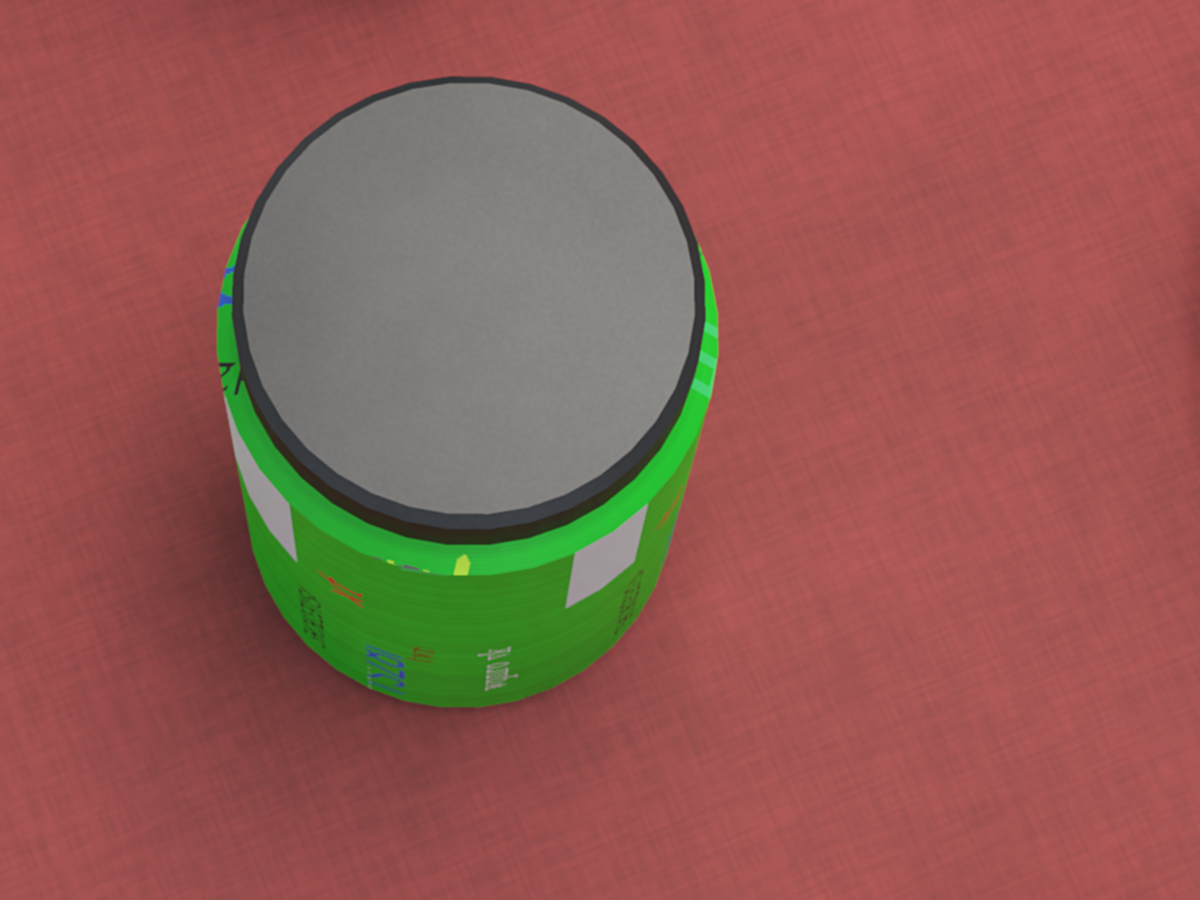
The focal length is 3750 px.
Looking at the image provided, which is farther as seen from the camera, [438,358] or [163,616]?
[163,616]

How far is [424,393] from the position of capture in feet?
1.960

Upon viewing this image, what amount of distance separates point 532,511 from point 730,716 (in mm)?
145

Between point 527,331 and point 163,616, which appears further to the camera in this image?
point 163,616

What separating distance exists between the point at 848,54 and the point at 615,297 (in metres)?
0.177

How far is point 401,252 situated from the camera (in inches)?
23.75

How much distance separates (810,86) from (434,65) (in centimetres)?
7.6

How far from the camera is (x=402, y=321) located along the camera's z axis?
600 mm

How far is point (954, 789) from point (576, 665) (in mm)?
78

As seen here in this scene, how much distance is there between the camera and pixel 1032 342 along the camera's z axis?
2.461ft

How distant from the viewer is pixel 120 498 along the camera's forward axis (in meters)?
0.733

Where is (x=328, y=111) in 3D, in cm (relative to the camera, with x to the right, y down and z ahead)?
(-5.5, -6.8, 75.6)

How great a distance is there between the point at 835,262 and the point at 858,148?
25 millimetres

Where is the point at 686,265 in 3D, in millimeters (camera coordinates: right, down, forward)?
(14, -30, 605)

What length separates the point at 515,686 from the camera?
0.706 m

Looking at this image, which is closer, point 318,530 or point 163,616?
point 318,530

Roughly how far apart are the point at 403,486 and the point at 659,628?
147 millimetres

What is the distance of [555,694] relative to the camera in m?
0.727

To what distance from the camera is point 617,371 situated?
0.600 meters

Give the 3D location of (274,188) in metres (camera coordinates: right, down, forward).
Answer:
(-0.053, -0.042, 0.605)

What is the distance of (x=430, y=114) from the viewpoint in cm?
61.0
